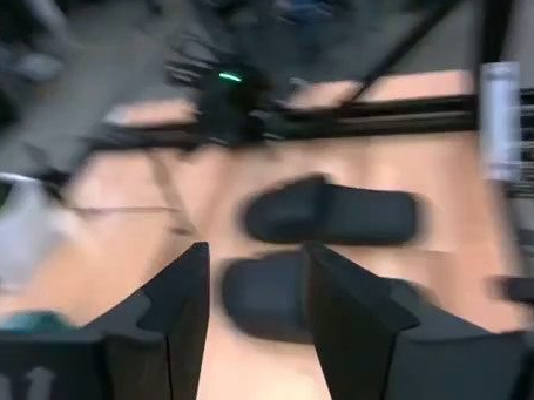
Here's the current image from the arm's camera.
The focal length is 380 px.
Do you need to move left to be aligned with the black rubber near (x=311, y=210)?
No.
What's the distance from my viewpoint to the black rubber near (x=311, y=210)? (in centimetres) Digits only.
46.6
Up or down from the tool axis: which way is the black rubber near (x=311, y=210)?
down
